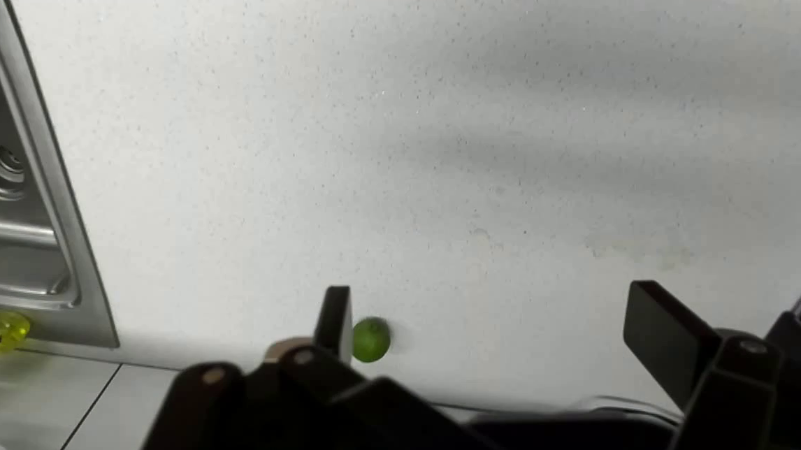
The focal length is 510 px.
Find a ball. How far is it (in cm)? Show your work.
Position in the image: (370, 340)
Endpoints: (372, 316), (372, 362)
Span in the image = 362 − 316 = 46 px
True span ≈ 6.5 cm
Distance from the camera = focal length × true span ÷ span in the image = 510 × 6.5 ÷ 46 = 72.1 cm
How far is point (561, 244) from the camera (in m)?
0.633
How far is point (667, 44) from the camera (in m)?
0.493
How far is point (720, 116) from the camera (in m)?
0.527
